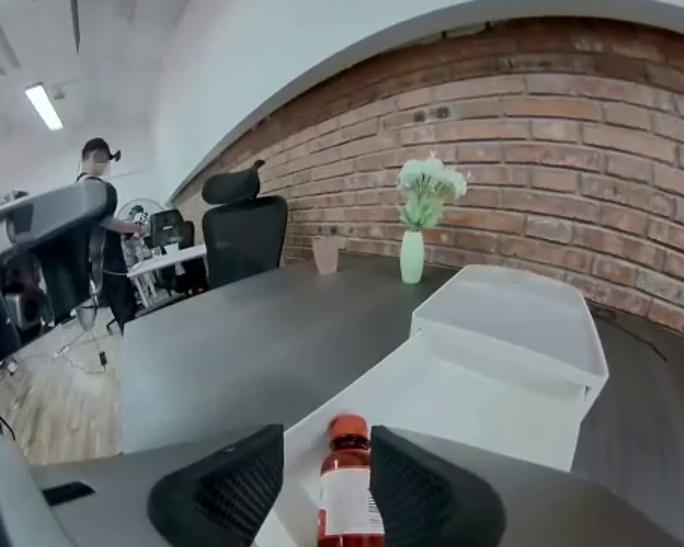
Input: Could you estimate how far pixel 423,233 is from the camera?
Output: Close to 28.4 in.
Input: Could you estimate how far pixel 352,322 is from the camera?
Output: Close to 16.1 in.
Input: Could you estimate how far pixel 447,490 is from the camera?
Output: Close to 1.7 in.
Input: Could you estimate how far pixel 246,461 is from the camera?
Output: Close to 2.3 in.
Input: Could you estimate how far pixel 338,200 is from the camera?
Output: Close to 36.6 in.
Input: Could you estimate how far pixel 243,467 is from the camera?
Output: Close to 2.2 in.
